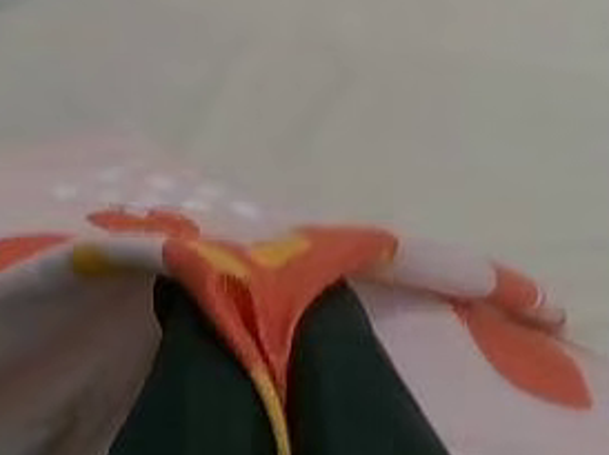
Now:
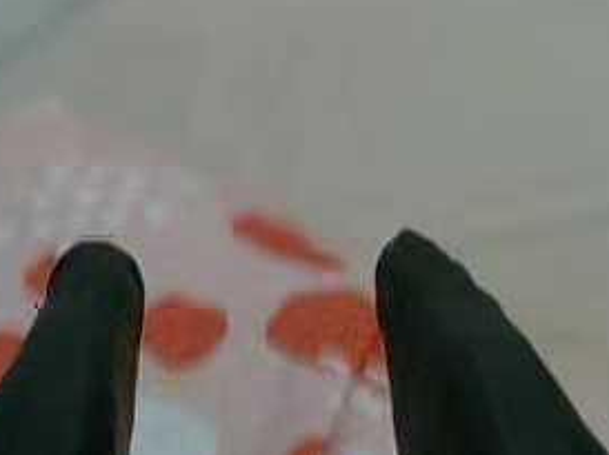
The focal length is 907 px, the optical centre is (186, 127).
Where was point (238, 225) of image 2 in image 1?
hidden
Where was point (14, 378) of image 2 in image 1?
on the gripper
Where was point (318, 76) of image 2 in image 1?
[359, 120]
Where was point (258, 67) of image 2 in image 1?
[294, 89]
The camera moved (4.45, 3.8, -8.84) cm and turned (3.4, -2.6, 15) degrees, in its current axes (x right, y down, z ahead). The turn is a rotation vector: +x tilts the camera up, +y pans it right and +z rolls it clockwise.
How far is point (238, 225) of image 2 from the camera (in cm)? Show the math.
In image 1: hidden, so can't triangulate
Depth ≈ 45.1 cm
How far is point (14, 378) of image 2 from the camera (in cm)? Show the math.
In image 1: it moves with the camera, so can't triangulate
Depth ≈ 7.8 cm
